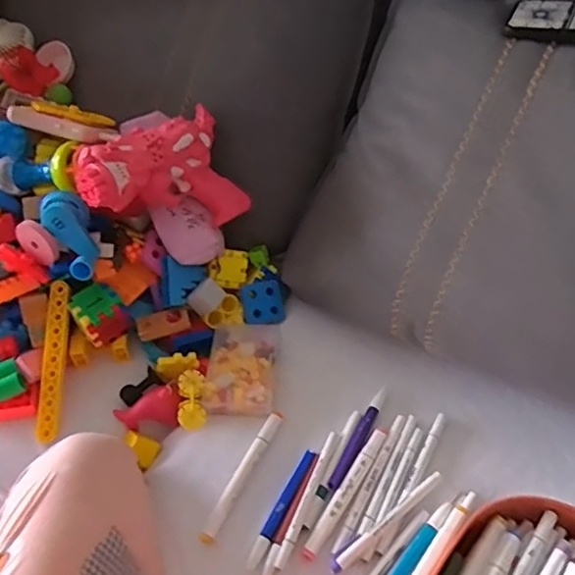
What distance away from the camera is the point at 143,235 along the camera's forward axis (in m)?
0.722

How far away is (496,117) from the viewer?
0.608 metres

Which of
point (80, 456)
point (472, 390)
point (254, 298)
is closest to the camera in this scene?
point (80, 456)

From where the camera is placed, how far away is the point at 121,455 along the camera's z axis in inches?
23.80

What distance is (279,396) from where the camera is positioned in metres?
0.663

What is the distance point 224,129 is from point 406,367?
40.3cm

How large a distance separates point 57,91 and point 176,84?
176mm

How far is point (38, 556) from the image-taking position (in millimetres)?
497

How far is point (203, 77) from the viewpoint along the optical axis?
2.483 ft

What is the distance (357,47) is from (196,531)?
0.603 m

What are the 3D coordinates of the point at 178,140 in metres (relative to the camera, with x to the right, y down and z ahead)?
(-0.123, -0.165, 0.672)

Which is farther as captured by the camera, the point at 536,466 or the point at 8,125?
the point at 8,125

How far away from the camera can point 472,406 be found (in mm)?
650

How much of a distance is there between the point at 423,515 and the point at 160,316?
361mm

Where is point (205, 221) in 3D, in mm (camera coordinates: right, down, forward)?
(-98, -79, 711)

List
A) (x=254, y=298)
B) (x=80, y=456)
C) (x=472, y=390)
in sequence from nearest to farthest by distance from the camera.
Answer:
(x=80, y=456) → (x=472, y=390) → (x=254, y=298)

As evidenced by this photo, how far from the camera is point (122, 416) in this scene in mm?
670

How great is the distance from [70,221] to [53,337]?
132 mm

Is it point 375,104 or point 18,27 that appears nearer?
point 375,104

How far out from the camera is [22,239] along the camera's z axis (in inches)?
26.52

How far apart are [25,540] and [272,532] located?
0.722ft

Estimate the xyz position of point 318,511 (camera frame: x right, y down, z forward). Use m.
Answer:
(0.030, 0.219, 0.583)
